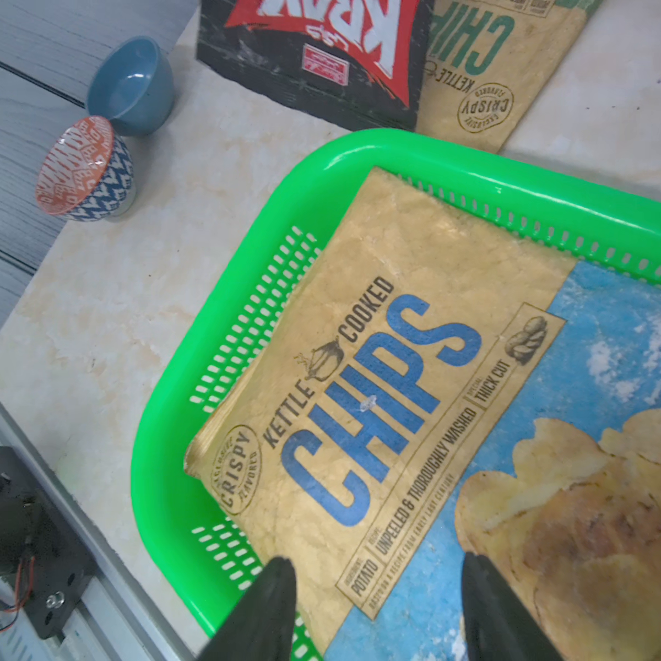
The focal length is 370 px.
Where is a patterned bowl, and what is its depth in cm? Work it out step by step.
Position in the image: (84, 189)
Edge pixels: (78, 121), (87, 221)
Span in the image = √((87 - 78)² + (221 - 121)²) = 100 px
Actual span ≈ 11.5 cm
Depth = focal length · actual span / span in the image = 370 · 11.5 / 100 = 42.5 cm
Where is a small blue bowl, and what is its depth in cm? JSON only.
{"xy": [124, 86], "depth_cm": 46.4}
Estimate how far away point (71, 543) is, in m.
0.338
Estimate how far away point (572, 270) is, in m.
0.174
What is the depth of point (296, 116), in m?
0.384
